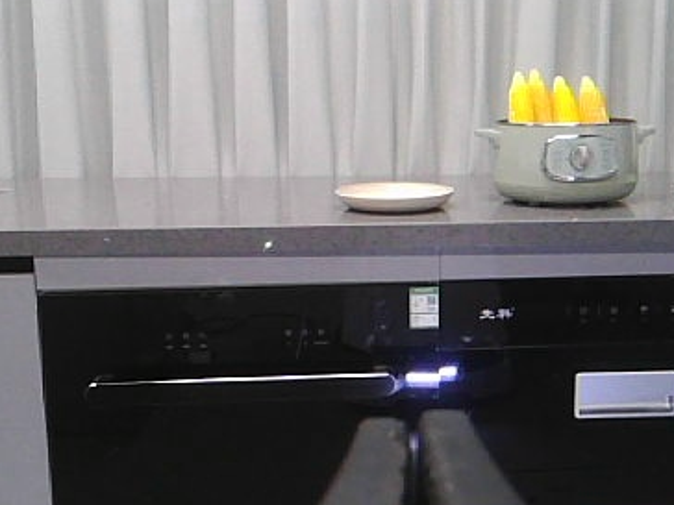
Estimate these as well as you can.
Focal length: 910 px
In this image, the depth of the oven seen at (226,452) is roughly 1410 millimetres.
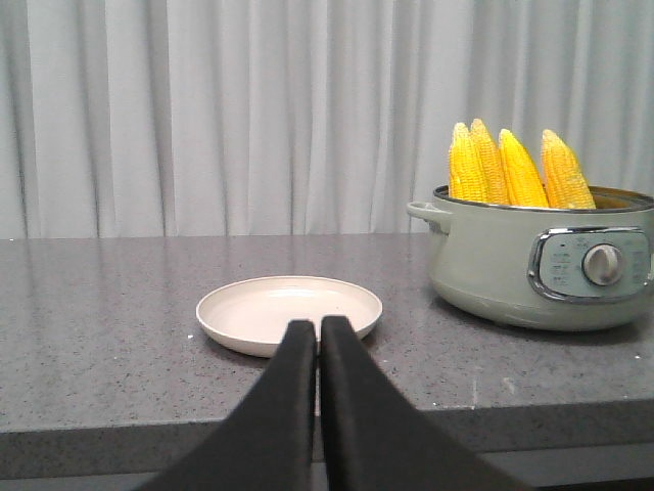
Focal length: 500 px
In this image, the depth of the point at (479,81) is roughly 1001 millimetres.
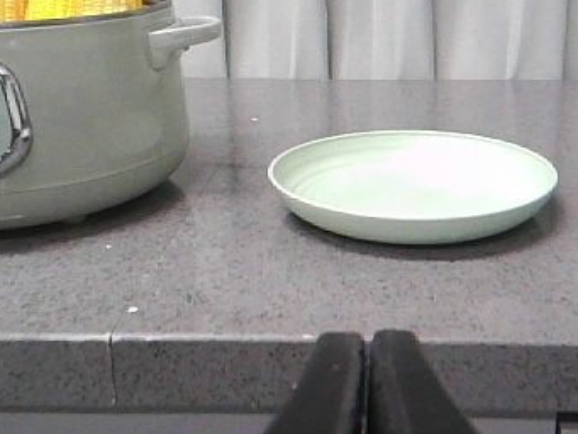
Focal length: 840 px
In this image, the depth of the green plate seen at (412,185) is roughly 606 millimetres.
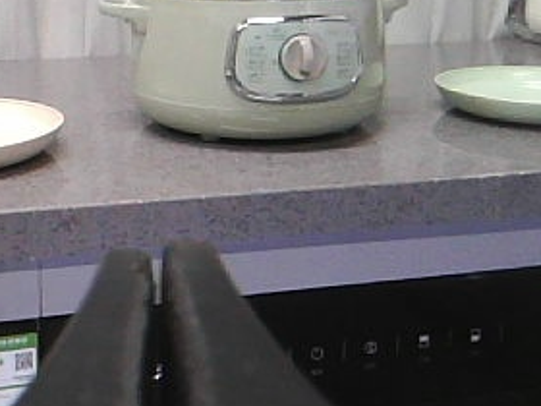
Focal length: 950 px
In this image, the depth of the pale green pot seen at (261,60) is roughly 806 millimetres.
